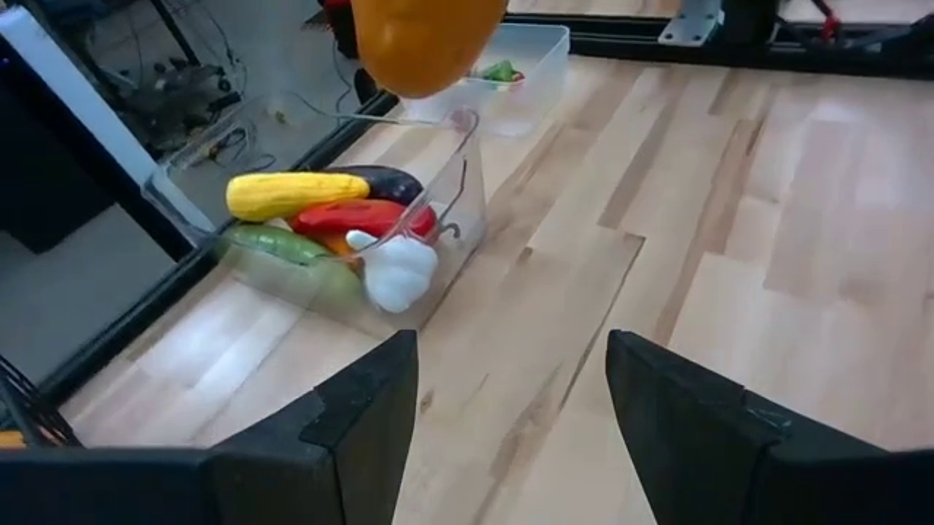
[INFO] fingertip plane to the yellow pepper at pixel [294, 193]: 304 mm
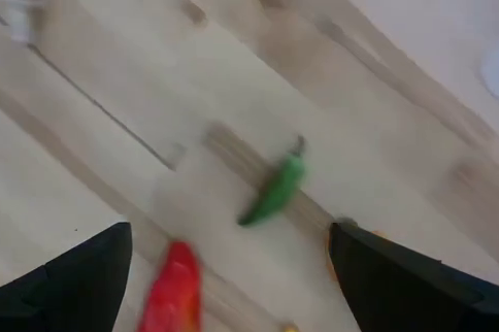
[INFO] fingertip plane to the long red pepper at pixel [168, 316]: 55 mm
